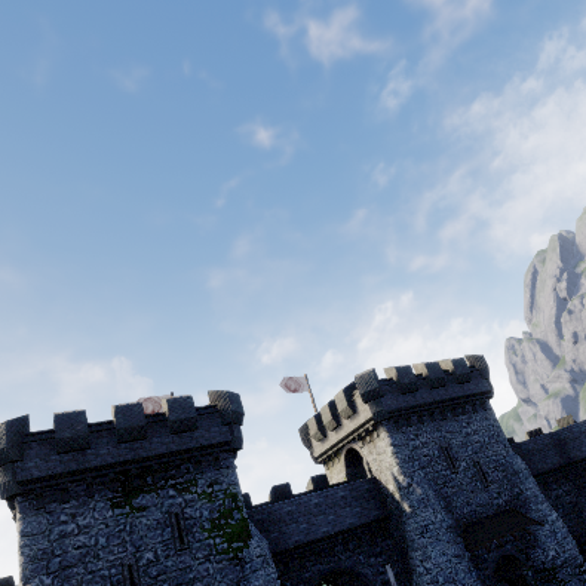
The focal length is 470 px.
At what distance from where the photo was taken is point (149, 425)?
23.9 meters

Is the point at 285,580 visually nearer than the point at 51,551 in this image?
No

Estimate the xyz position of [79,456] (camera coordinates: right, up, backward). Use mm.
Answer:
(-9837, -7691, -22037)

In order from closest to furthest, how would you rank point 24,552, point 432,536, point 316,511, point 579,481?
point 24,552, point 432,536, point 316,511, point 579,481

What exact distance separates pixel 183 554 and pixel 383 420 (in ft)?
46.3

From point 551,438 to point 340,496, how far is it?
720 inches

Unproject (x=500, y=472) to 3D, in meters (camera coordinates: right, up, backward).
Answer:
(14.22, -12.29, -30.29)

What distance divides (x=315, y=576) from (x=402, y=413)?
1110 centimetres

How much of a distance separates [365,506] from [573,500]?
17.0m

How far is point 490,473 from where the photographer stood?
29950 mm

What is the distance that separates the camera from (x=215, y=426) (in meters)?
25.0

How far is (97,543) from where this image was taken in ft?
67.6

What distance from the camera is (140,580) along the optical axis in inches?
797

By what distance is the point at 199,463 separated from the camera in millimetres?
23950

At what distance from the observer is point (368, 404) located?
29.7m

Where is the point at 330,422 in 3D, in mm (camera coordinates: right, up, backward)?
(2794, -9502, -33532)

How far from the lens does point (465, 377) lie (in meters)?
32.8

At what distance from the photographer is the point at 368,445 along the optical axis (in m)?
30.8

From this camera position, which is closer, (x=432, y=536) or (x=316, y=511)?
(x=432, y=536)

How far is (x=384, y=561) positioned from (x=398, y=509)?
3.26 m

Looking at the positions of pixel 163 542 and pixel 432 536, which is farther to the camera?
pixel 432 536

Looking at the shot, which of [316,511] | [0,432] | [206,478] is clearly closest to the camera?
[0,432]

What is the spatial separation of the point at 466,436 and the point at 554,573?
9567 mm
